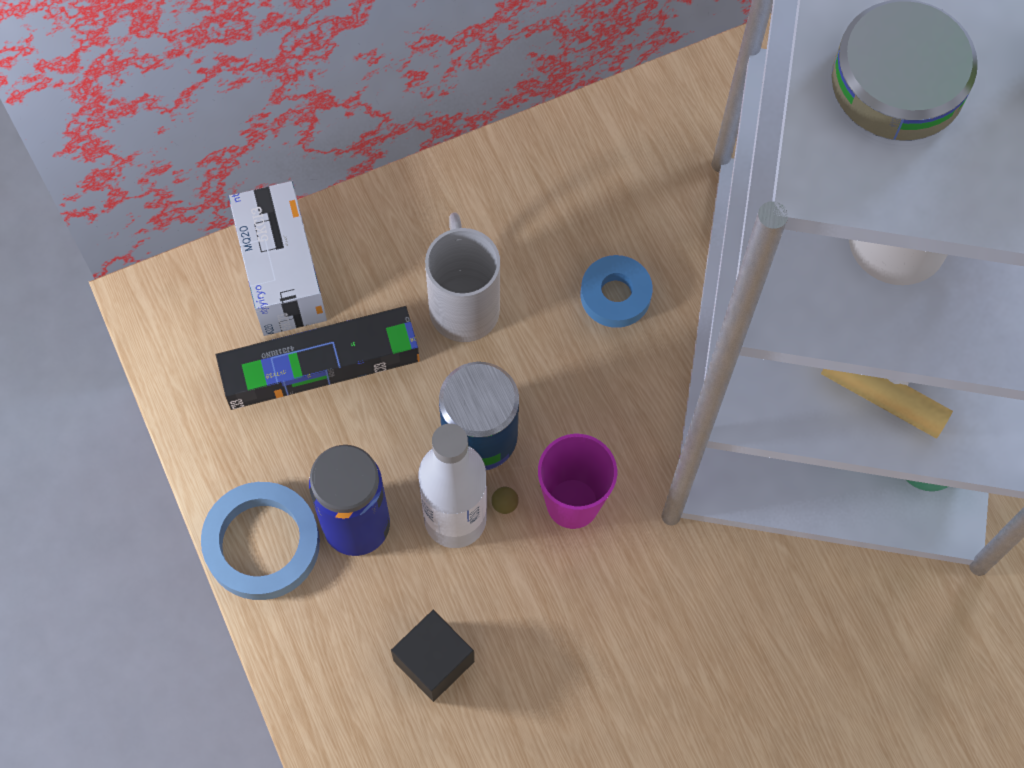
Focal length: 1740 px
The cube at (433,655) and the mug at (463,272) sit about 0.40 m from each other.
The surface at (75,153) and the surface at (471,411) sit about 0.60 m from each other.
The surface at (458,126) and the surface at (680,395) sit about 0.65 m from each other.
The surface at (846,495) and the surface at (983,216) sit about 0.64 m from each other.
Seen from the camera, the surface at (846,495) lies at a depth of 1.67 m.
